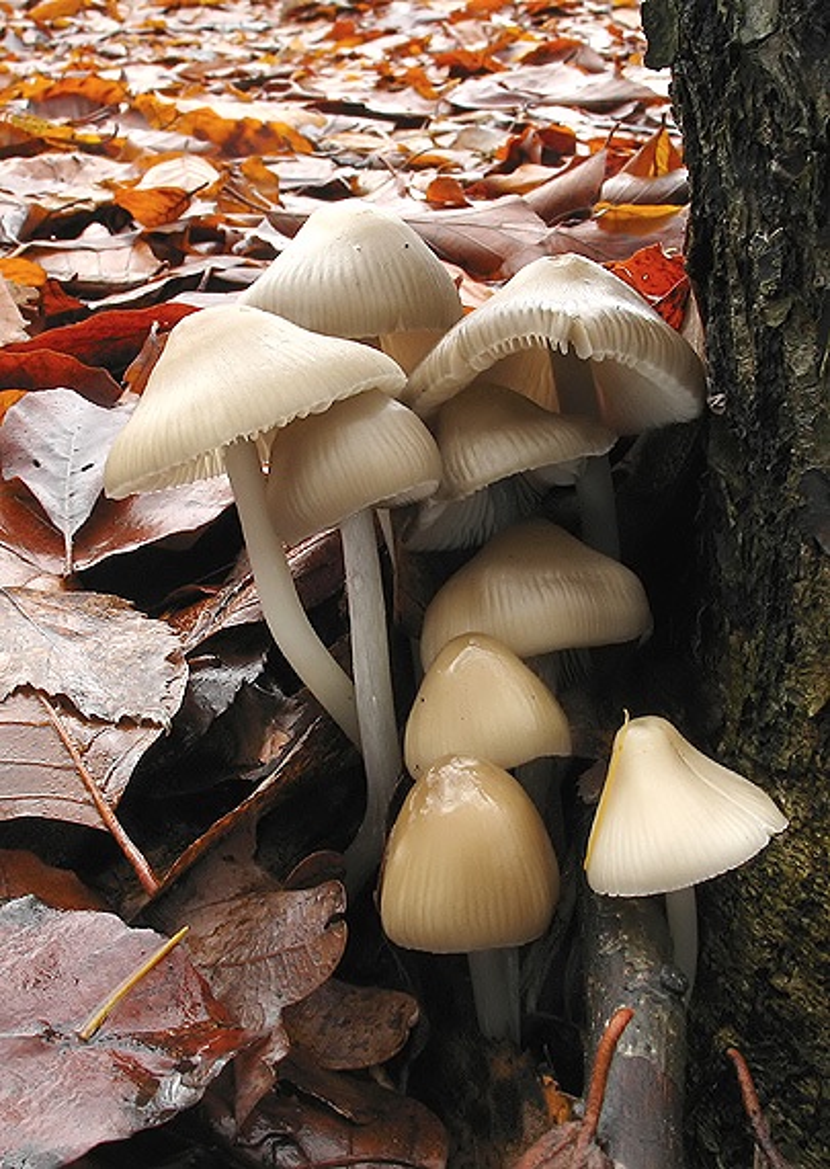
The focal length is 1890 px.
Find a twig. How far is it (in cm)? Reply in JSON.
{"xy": [103, 804], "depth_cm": 32.6}
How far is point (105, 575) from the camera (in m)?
0.40
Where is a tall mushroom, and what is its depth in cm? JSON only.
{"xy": [349, 497], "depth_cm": 31.3}
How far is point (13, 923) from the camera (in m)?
0.30
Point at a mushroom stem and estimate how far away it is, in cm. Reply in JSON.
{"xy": [369, 690], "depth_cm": 34.1}
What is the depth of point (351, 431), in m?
0.32
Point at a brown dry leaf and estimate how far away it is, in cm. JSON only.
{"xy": [255, 932], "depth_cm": 31.4}
